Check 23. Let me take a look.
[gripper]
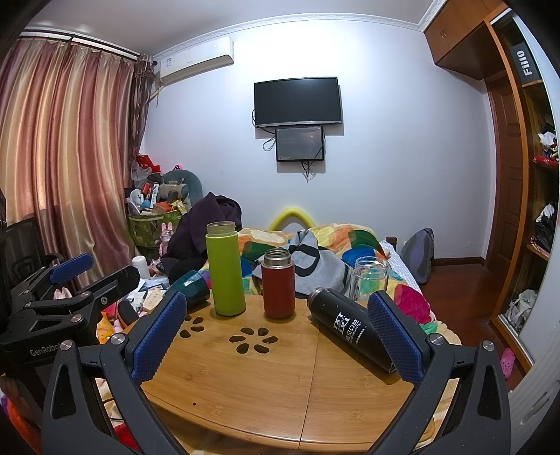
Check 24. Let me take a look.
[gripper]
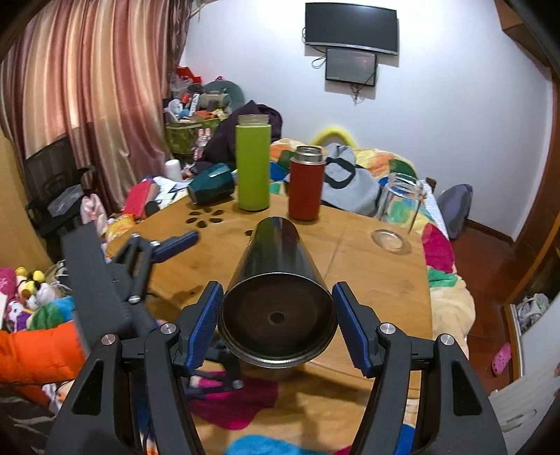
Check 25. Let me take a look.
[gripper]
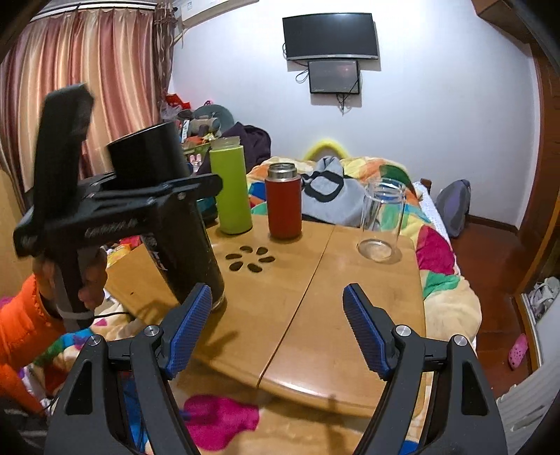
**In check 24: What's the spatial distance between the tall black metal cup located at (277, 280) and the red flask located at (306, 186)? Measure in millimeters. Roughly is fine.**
275 mm

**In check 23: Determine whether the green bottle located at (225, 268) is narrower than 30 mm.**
no

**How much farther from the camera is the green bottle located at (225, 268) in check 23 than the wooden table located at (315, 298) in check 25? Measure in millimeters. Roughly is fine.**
124 mm

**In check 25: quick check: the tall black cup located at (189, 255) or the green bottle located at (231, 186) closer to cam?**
the tall black cup

